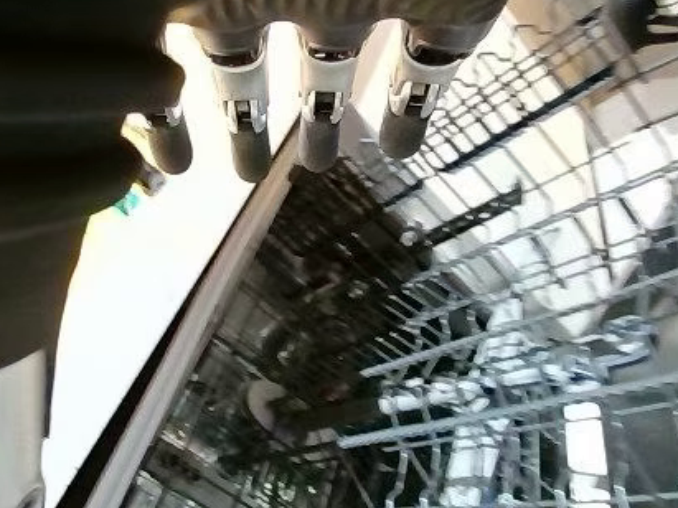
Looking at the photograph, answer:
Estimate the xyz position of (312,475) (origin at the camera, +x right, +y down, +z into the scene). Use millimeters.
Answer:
(-26, 224, 511)

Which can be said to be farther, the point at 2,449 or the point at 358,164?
the point at 358,164

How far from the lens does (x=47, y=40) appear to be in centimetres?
4.6

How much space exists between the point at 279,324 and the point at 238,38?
19.45 inches

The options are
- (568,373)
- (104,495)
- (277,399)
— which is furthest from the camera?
(277,399)

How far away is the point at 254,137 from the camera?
0.182m

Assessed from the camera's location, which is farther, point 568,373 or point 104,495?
point 568,373

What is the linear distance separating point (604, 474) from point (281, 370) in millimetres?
325

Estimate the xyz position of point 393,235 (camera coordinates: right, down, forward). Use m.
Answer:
(0.068, -0.023, 0.695)

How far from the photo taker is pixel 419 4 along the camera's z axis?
0.285 ft

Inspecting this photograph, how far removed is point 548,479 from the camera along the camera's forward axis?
37.6 centimetres

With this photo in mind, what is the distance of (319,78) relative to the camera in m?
0.160

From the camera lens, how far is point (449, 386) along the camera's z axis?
0.469m

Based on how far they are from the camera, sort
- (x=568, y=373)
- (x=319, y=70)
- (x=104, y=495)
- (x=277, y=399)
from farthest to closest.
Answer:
(x=277, y=399), (x=568, y=373), (x=104, y=495), (x=319, y=70)

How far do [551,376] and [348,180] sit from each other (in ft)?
1.082

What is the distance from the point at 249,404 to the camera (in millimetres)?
545

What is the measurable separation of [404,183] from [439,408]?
28.3 centimetres

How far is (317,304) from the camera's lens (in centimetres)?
64.8

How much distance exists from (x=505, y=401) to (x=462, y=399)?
0.116 feet

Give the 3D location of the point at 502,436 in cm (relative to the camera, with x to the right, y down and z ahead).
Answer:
(12.5, 14.3, 42.2)

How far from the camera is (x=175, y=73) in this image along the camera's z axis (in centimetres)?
6.1

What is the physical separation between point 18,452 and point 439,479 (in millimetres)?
425

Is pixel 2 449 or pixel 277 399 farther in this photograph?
pixel 277 399
